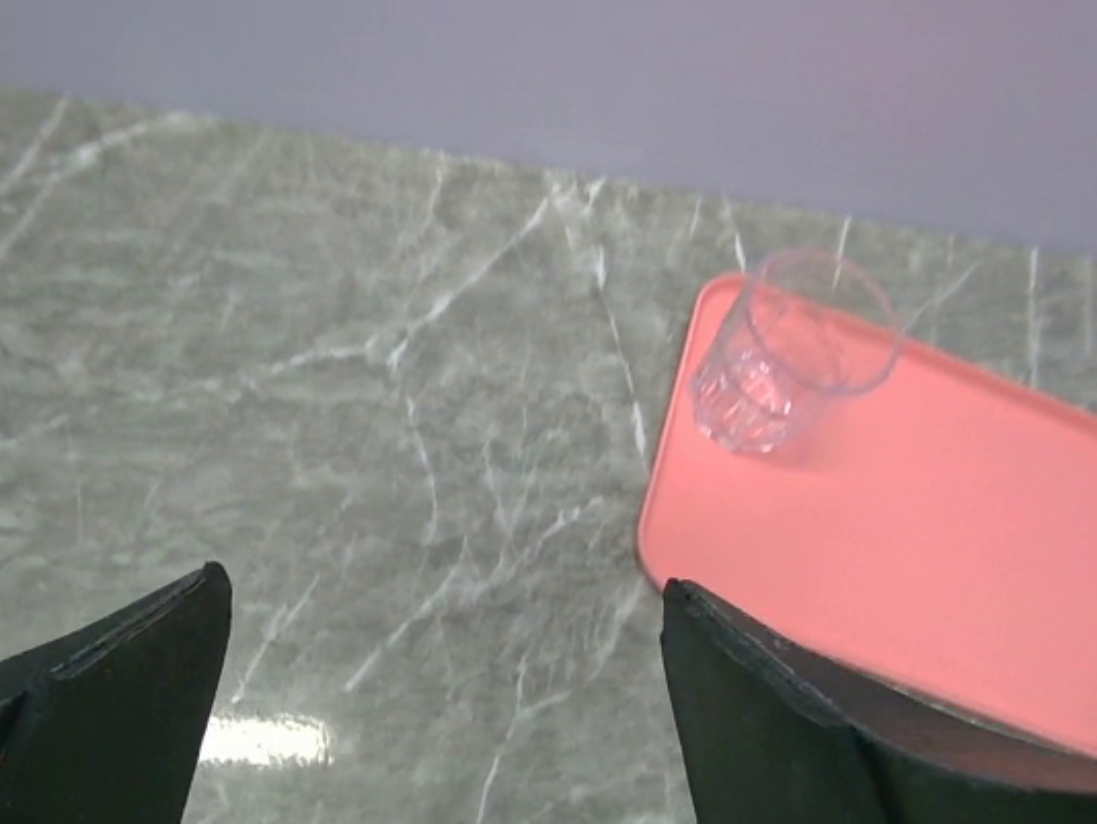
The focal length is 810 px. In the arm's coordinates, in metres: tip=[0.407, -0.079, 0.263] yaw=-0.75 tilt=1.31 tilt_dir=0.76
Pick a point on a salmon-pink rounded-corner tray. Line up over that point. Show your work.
Salmon-pink rounded-corner tray: pixel (937, 543)
Where the gripper would land: (360, 750)
Offset right in the picture ≈ 0.326 m
Offset up in the picture ≈ 0.124 m
Picture right, in the arm's axes = (cos(yaw), sin(yaw)) = (cos(-0.75), sin(-0.75)) = (0.732, -0.682)
Picture up, in the arm's axes = (-sin(yaw), cos(yaw)) = (0.682, 0.732)
Move = offset right × picture right + offset up × picture up = 0.326 × (0.732, -0.682) + 0.124 × (0.682, 0.732) = (0.323, -0.132) m
Target = tip + move = (0.407, -0.079) + (0.323, -0.132) = (0.730, -0.211) m
Distance to move = √(0.323² + (-0.132)²) = 0.349 m
Lined up already (within 0.02 m)? 0.349 ≥ 0.02, so no
